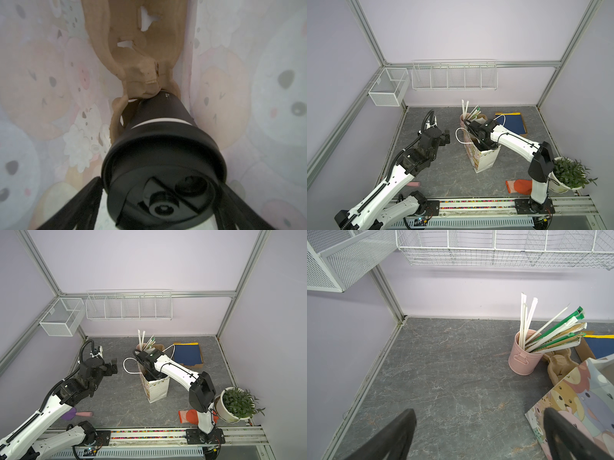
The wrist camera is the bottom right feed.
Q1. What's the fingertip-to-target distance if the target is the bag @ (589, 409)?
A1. 17.3 cm

